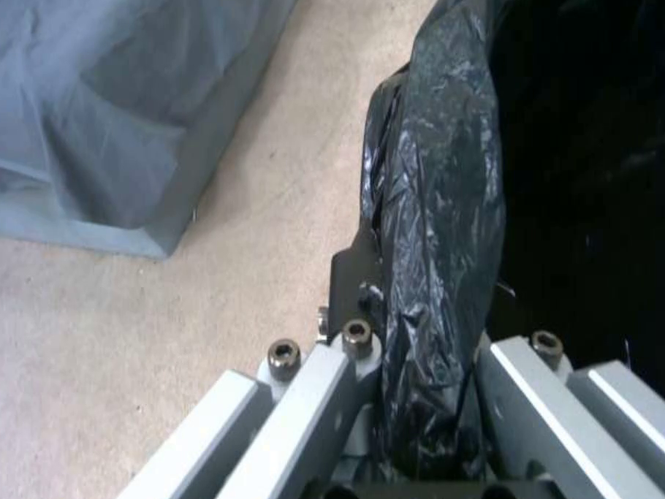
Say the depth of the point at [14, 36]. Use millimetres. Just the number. 571
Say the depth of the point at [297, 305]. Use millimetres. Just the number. 527
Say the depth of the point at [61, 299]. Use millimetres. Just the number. 735
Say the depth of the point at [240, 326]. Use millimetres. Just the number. 546
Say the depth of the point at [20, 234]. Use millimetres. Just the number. 855
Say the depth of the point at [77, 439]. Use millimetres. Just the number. 553
